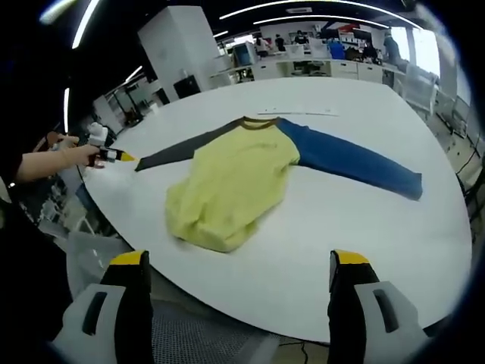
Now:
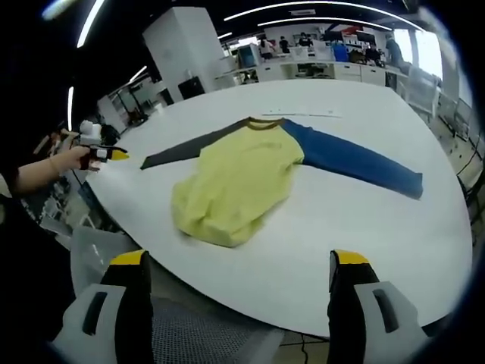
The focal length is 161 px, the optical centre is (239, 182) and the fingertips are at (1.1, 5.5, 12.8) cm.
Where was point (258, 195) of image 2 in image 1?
[252, 198]
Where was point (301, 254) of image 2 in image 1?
[297, 258]
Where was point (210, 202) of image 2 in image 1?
[203, 206]
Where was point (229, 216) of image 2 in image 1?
[222, 220]
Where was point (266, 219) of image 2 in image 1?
[260, 223]
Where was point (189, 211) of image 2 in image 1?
[183, 215]
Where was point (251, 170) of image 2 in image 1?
[245, 171]
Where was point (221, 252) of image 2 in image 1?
[216, 257]
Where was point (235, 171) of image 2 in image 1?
[229, 172]
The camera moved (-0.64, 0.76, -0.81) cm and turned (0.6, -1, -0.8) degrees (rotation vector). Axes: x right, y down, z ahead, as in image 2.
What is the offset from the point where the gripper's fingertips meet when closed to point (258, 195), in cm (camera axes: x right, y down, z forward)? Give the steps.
In image 1: (252, 198)
Lens distortion: small
Without the rotation = (252, 198) rotated by (-0.6, 1, 0.8) degrees = (255, 200)
Disparity in y = 200 - 195 = 5 px, too small to triangulate
Depth ~ 29.1 cm
Right of the camera = (x - centre x) * depth / focal length = (258 - 239) * 29.1 / 161 = 3.4 cm
Down from the camera = (y - centre y) * depth / focal length = (195 - 182) * 29.1 / 161 = 2.3 cm
Offset = (right, down, depth) - fingertips = (3.4, 2.3, 29.1) - (1.1, 5.5, 12.8) = (2.3, -3.2, 16.3) cm
Between the fingers? no
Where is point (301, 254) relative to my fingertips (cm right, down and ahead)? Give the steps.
In image 1: (297, 258)
Lens distortion: too large to triangulate
Depth ~ 20.8 cm
Right of the camera ~ 9.1 cm
Down from the camera ~ 10.6 cm
Offset = (right, down, depth) - fingertips = (9.1, 10.6, 20.8) - (1.1, 5.5, 12.8) = (8.0, 5.1, 8.0) cm
Between the fingers? no
